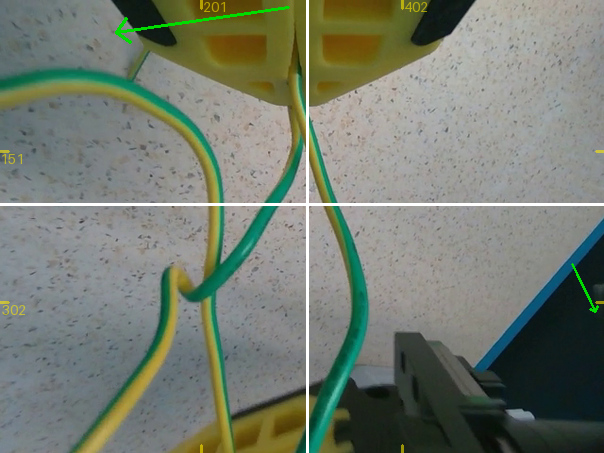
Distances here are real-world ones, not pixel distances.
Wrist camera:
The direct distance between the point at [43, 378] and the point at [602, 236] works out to 28.1 inches.
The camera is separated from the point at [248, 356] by 11.9 inches.
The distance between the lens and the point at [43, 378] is 8.8 inches.
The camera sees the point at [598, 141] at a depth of 15.6 inches.
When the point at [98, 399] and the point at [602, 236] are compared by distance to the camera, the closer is the point at [98, 399].
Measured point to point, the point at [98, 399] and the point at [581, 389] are 24.3 inches apart.
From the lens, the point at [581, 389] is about 20.6 inches away.
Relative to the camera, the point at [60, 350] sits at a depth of 8.7 inches.
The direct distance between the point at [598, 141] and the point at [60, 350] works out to 20.7 inches.
